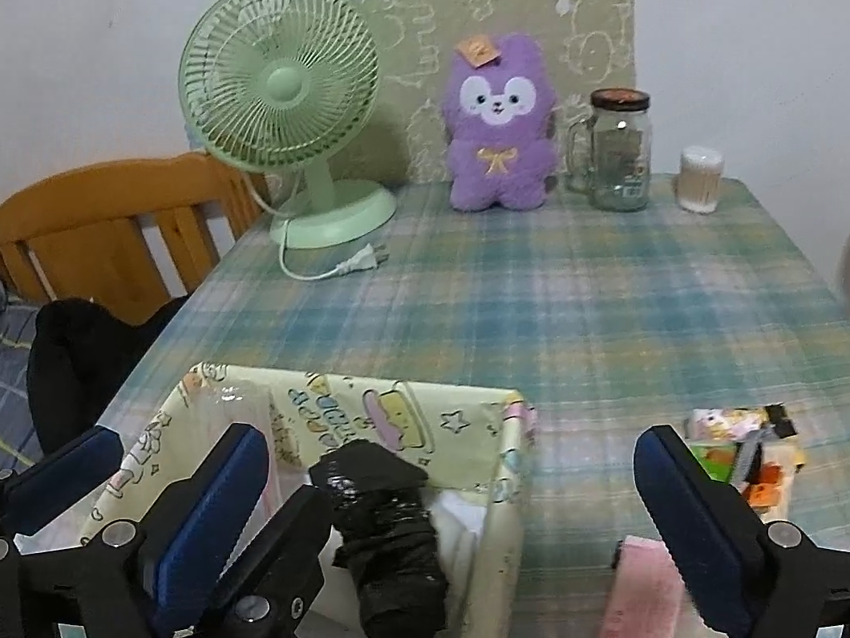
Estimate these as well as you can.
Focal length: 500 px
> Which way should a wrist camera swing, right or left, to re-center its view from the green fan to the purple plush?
right
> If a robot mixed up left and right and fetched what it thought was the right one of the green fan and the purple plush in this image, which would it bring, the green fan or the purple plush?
the green fan
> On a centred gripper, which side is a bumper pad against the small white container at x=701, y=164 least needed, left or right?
left
